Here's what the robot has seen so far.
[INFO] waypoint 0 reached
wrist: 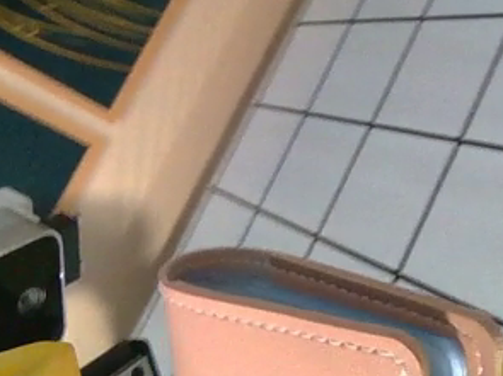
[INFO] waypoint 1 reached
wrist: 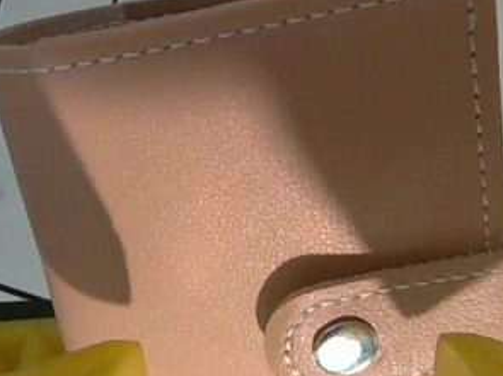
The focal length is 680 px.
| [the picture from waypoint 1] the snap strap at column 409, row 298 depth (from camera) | 9.7 centimetres |
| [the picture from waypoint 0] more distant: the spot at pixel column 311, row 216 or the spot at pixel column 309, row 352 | The spot at pixel column 311, row 216 |
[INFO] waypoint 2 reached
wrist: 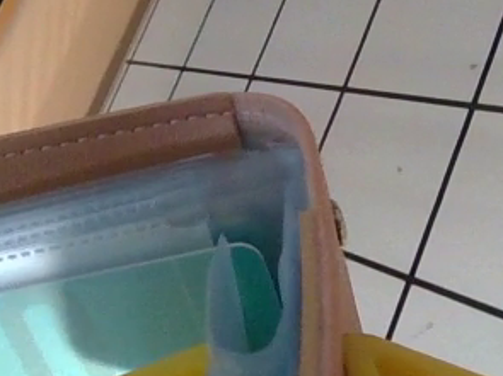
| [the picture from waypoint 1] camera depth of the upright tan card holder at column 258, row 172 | 9.1 centimetres |
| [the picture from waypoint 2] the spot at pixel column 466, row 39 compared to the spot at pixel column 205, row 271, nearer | The spot at pixel column 205, row 271 |
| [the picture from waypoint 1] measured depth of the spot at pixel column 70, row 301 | 10.8 centimetres |
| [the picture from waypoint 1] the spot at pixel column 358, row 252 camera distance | 9.6 centimetres |
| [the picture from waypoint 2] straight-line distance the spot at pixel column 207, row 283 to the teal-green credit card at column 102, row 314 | 1.6 centimetres |
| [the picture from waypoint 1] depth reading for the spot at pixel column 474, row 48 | 8.1 centimetres |
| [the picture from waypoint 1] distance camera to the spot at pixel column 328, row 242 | 9.6 centimetres |
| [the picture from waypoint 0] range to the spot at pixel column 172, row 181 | 78.7 centimetres |
